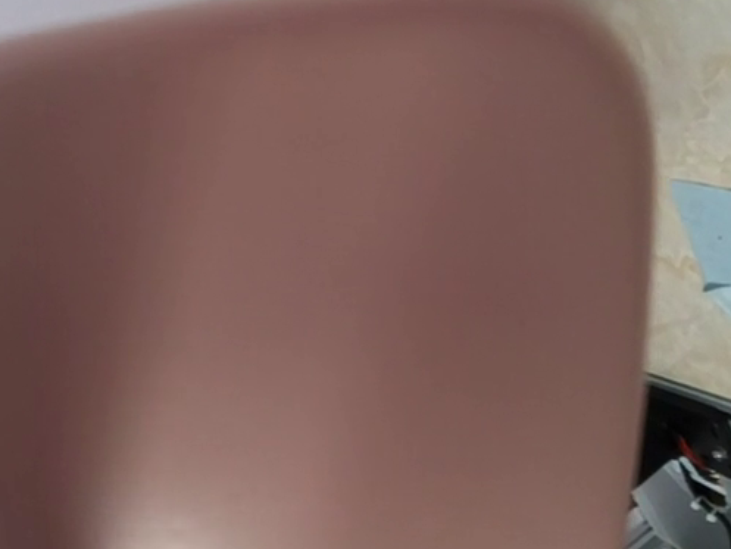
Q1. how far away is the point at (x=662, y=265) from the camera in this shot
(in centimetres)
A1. 48.5 cm

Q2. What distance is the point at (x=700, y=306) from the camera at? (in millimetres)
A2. 471 mm

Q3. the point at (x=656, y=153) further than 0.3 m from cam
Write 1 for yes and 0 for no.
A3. 1

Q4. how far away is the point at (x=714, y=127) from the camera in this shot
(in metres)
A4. 0.353 m

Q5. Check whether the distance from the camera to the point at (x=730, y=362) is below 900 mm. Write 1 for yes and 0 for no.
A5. 1

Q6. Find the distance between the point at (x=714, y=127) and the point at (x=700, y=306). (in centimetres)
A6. 15.7 cm

